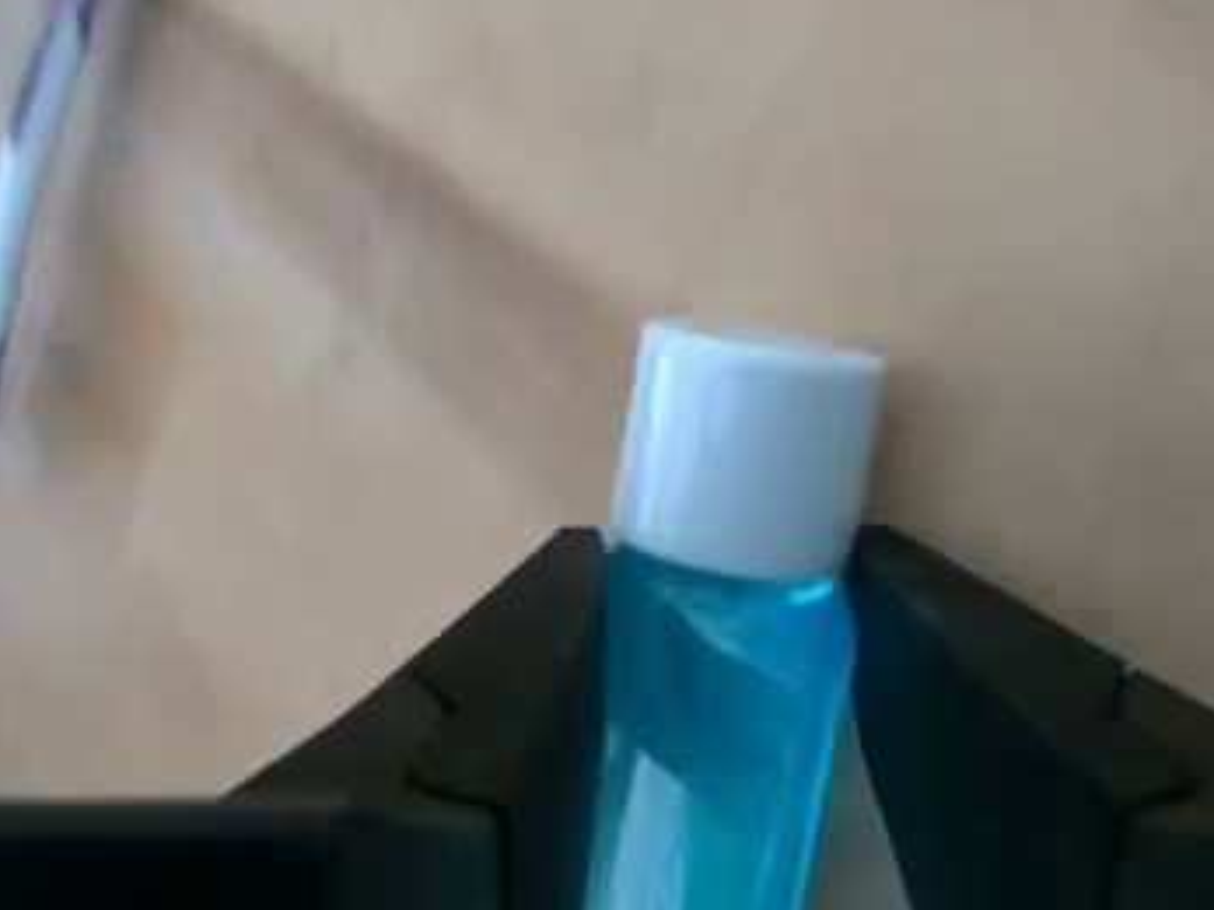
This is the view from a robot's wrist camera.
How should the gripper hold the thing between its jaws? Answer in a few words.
Gently, without squeezing too hard.
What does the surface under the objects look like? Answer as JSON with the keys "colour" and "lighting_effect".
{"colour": "tan", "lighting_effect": "soft shadows"}
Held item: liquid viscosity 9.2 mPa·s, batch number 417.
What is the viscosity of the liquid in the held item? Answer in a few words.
9.2 mPa·s
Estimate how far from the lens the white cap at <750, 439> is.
10.1 cm.
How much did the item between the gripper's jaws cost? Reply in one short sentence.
I can't tell its price from the photo.
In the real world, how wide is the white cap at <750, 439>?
2.3 cm.
